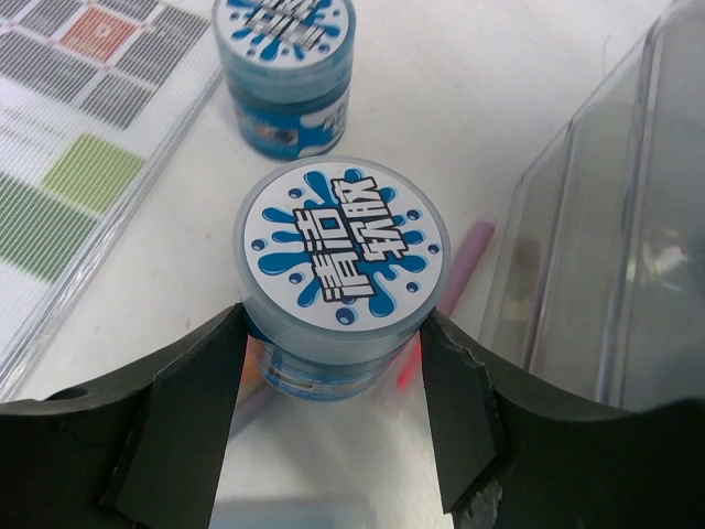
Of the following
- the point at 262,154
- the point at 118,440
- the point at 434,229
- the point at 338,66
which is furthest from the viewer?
the point at 262,154

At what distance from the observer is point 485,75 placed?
27.9cm

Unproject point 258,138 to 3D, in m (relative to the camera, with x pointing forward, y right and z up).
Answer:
(0.230, -0.050, 0.071)

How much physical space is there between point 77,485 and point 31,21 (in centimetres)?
31.0

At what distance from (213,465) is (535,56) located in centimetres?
30.7

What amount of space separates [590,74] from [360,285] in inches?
10.60

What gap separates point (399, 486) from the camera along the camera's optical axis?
0.20 meters

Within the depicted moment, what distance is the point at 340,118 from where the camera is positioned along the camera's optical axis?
0.765 feet

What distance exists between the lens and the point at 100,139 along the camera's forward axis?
237mm

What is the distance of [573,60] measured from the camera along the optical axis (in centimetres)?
28.9

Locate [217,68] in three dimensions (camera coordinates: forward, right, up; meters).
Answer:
(0.260, -0.082, 0.123)

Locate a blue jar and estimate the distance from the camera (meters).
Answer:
[343,248], 0.121 meters

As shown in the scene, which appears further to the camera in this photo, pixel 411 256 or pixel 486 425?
pixel 411 256

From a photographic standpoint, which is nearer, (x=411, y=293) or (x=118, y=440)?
(x=118, y=440)

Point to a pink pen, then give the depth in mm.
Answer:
(463, 266), 232 mm

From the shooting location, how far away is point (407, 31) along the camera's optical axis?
285 mm

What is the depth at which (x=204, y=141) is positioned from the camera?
245 millimetres

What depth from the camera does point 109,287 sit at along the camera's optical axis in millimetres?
215

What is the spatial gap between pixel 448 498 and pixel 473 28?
294mm
